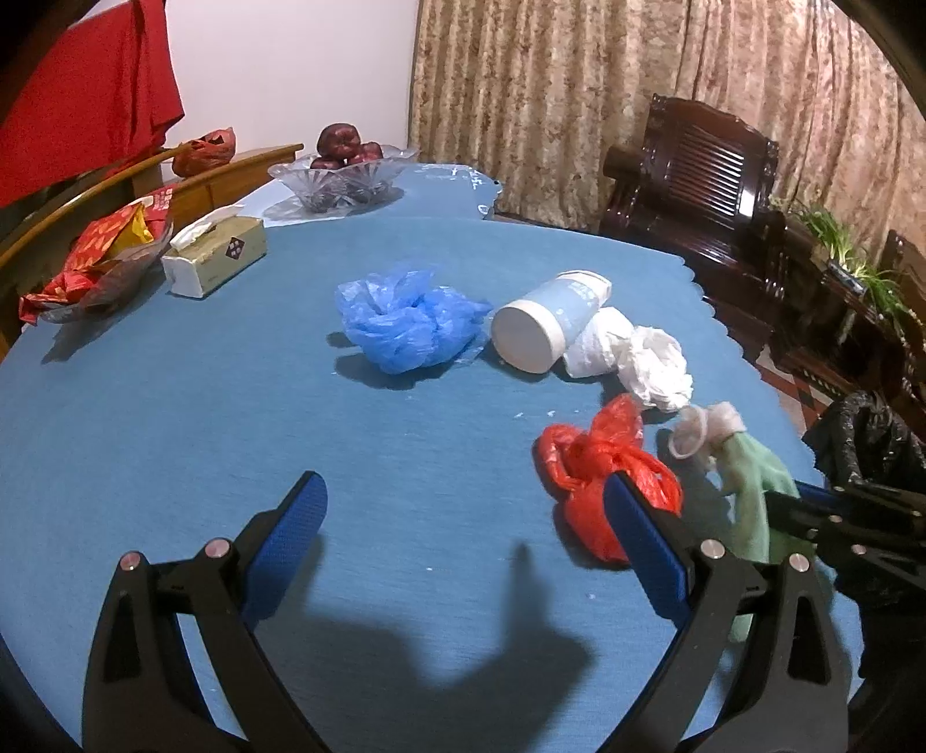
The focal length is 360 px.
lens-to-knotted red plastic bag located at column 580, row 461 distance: 7.1 inches
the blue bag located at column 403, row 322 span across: 4.0 inches
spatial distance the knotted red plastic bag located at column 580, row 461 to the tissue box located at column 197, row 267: 15.7 inches
